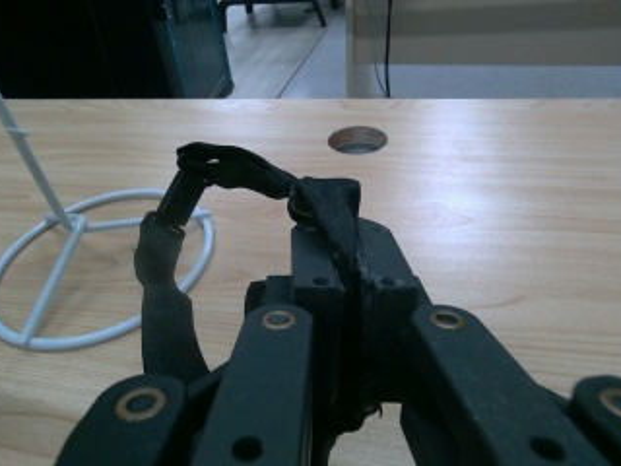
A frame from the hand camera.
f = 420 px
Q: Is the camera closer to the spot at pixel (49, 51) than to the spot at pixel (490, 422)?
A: No.
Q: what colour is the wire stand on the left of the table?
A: The wire stand is white.
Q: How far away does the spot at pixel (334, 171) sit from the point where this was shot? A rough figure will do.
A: 0.32 m from the camera.
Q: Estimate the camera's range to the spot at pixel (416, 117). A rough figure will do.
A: Maybe 0.38 m.
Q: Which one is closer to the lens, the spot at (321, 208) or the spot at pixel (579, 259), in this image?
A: The spot at (321, 208) is in front.
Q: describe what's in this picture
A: A black robot gripper with a taped cable looping off it is over a light wood-grain table, with a wire stand on the left, a cutout in the tabletop and part of a room behind.
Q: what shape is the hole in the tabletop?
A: The hole is round.
